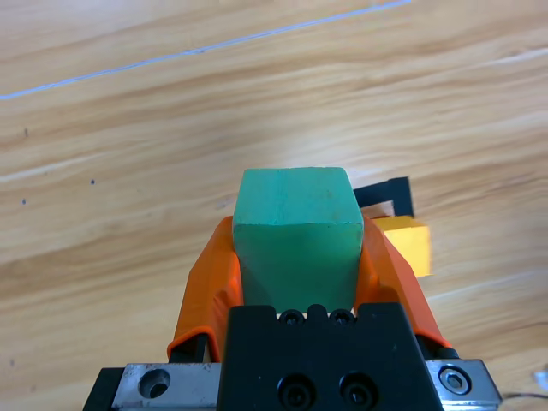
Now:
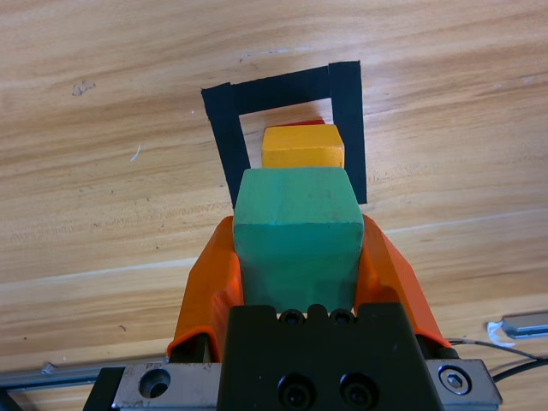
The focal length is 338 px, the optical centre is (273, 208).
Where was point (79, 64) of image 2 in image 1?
[226, 187]
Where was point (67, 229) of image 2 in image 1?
hidden
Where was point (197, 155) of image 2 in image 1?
hidden
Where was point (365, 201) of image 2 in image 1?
hidden
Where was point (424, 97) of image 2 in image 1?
[454, 194]
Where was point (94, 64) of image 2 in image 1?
[236, 186]
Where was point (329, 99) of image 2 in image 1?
[393, 200]
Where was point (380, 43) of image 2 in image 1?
[422, 164]
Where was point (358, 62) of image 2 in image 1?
[410, 176]
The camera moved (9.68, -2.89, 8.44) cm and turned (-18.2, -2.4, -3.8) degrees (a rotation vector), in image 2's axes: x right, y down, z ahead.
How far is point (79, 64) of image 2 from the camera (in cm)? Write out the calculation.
In image 1: (226, 187)
Lens distortion: small
Corrected for the turn = (226, 187) rotated by (18.2, 2.4, 3.8) degrees = (243, 71)
Shift in x = 243 - 79 = 164 px
Pixels from centre = 243 - 273 = -30 px
Depth = (focal length × move right - pixels from centre × move ahead) / shift = (338 × 9.68 - (-30) × 8.44) / 164 = (3271.84 - (-253.2)) / 164 = 3525.04 / 164 = 21.5 cm
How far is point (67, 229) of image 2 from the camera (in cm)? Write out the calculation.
In image 1: hidden, so can't triangulate
Depth ≈ 27.3 cm
